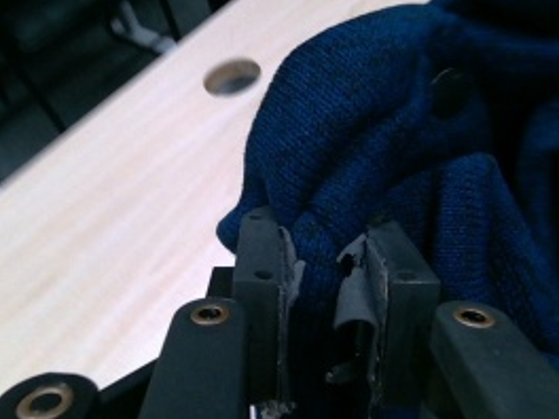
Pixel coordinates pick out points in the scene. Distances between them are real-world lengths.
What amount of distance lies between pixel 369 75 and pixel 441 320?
0.166 ft

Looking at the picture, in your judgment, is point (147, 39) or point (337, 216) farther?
point (147, 39)

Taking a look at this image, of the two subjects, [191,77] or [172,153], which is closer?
[172,153]

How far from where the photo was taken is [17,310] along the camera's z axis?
289mm

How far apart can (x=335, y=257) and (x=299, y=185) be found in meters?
0.017

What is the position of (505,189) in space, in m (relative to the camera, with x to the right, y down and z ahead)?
(0.050, -0.004, 0.102)

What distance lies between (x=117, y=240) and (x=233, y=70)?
0.608ft

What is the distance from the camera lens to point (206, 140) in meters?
0.353

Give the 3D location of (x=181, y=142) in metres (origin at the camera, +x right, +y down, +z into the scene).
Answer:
(-0.076, -0.052, 0.358)

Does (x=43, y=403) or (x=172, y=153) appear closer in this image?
(x=43, y=403)

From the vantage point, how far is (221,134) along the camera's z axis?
354 mm

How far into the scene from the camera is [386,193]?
0.106 m

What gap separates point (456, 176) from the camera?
4.01 inches

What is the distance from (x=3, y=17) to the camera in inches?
42.53

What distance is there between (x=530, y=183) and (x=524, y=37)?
34 millimetres

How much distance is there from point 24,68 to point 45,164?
2.985 ft

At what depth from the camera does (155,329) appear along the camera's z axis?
0.261 metres

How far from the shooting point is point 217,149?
34.5cm

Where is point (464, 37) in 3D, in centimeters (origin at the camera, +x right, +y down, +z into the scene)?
(4.3, -4.0, 10.8)

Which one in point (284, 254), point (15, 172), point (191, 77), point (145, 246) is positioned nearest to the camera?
point (284, 254)

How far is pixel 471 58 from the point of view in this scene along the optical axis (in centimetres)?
11.2

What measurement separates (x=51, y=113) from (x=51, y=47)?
0.256 m

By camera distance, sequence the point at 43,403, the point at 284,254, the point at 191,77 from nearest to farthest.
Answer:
the point at 43,403 → the point at 284,254 → the point at 191,77
